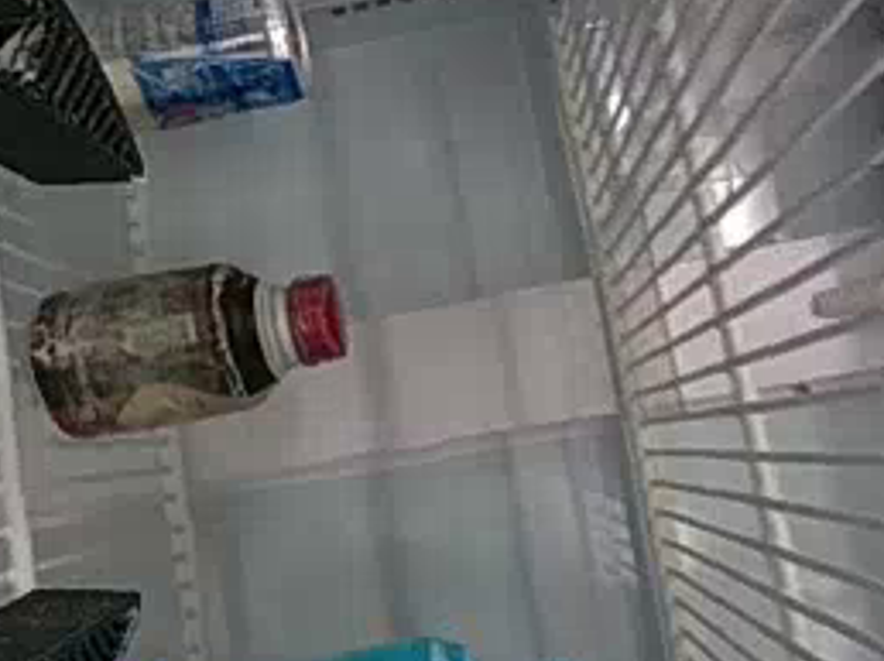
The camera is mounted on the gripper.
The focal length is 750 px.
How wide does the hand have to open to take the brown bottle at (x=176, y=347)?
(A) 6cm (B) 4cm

(A)

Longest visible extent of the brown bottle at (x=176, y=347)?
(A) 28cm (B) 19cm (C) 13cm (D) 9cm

(C)

